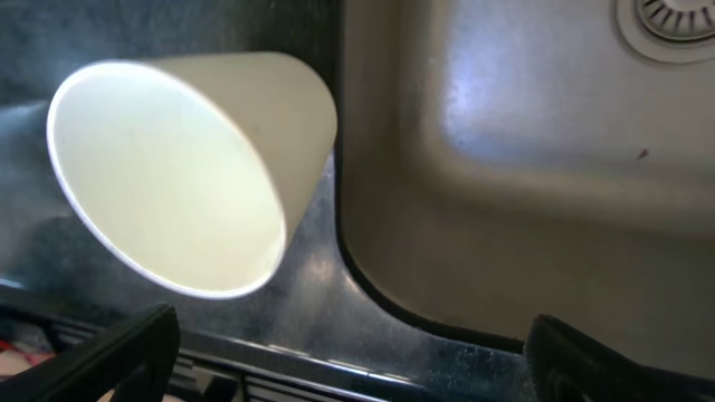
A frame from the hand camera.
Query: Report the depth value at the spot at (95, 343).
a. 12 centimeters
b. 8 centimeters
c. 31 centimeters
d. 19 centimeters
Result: b
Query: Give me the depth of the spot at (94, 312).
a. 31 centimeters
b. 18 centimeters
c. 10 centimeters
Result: a
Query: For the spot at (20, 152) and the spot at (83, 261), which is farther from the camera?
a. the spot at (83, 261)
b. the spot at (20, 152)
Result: a
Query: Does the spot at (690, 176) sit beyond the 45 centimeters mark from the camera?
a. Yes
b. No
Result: b
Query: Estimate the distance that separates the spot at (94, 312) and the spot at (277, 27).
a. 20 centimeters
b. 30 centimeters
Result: b
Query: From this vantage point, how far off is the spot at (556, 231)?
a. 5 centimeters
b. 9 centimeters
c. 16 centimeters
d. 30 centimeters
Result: d
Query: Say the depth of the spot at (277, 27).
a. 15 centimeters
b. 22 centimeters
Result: a
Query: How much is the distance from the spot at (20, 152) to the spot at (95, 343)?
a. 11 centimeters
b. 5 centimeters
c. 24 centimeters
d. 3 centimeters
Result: c
